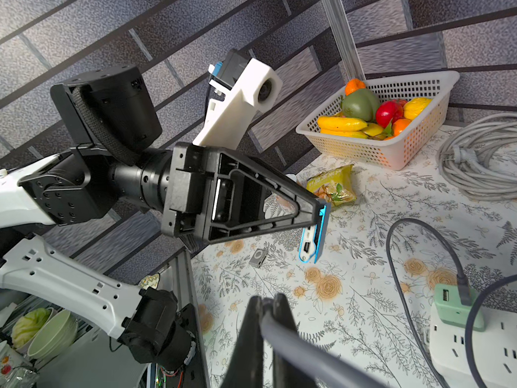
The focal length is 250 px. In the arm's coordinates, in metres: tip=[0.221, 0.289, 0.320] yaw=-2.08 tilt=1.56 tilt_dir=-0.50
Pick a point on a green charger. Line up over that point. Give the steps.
Green charger: at (452, 311)
Spot straight below the gripper: below the image
Error right in the image ≈ 0.104 m
Error up in the image ≈ 0.118 m
Image right, in the arm's axes = (cos(yaw), sin(yaw)) = (cos(-2.08), sin(-2.08)) = (-0.487, -0.873)
Image up, in the arm's axes = (-sin(yaw), cos(yaw)) = (0.873, -0.487)
Move = error right × image right + error up × image up = 0.104 × (-0.487, -0.873) + 0.118 × (0.873, -0.487) = (0.052, -0.148) m
Target = tip + move = (0.221, 0.289) + (0.052, -0.148) = (0.273, 0.141) m
Distance to move = √(0.052² + (-0.148)²) = 0.157 m
Already lined up (within 0.02 m)? 0.157 ≥ 0.02, so no
